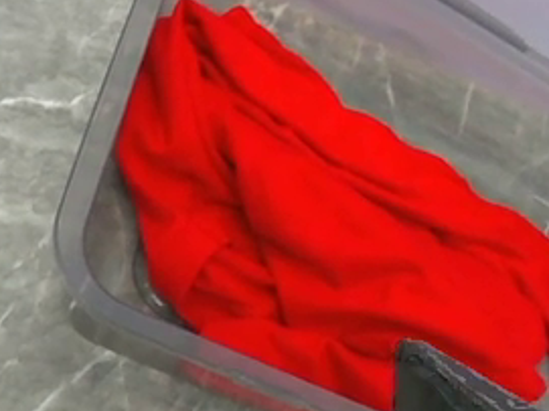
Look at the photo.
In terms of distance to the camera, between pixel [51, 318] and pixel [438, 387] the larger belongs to pixel [51, 318].
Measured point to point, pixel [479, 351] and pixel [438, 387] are 310 mm apart.
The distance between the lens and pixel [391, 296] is 422 mm.
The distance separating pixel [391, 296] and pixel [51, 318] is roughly 177 mm.
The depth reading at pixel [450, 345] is 420 mm.
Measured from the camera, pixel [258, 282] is 433 mm away.
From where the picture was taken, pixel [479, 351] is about 421 mm away.
